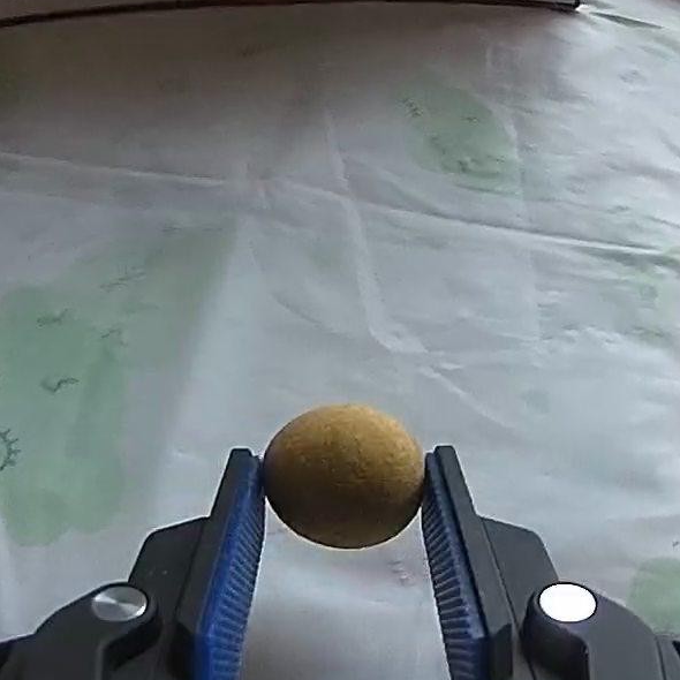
Distance of the kiwi near (346, 476) from the lens? Answer in a sentence.
The camera sees the kiwi near (346, 476) at a depth of 109 millimeters.
Would the kiwi near (346, 476) go between two walls 46 millimeters apart?
Yep
